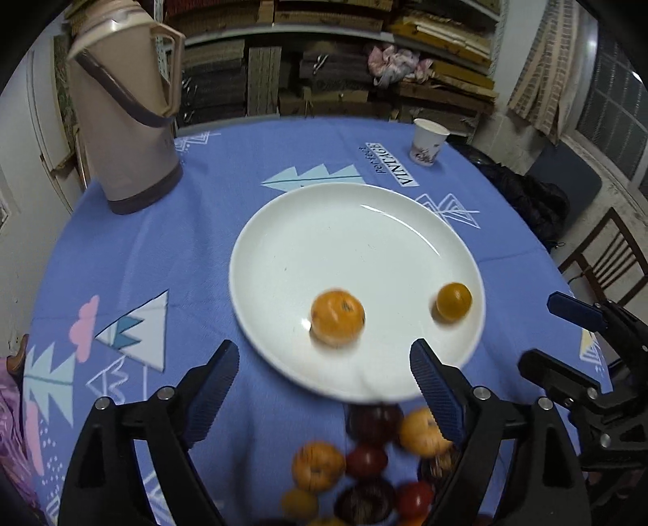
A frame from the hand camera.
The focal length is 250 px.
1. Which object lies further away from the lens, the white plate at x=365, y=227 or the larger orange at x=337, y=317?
The white plate
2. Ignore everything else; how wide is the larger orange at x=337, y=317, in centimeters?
4.3 centimeters
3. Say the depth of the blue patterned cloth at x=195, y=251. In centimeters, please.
26.9 centimeters
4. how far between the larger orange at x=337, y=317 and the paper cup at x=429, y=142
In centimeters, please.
40.2 centimeters
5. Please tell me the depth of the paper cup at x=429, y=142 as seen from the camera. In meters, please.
0.396 meters
